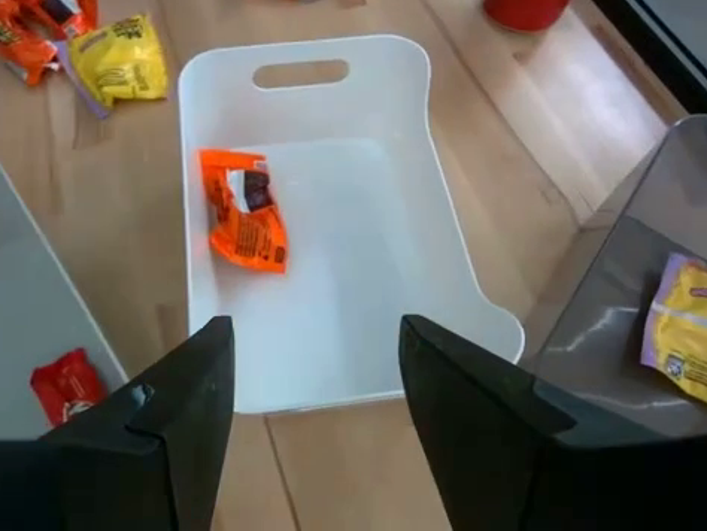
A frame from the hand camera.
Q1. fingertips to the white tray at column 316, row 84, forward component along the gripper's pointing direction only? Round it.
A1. 23 centimeters

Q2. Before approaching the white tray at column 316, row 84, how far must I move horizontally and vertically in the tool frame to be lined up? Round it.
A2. 1 centimeter right; 5 centimeters up

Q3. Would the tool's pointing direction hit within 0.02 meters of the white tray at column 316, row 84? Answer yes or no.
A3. No

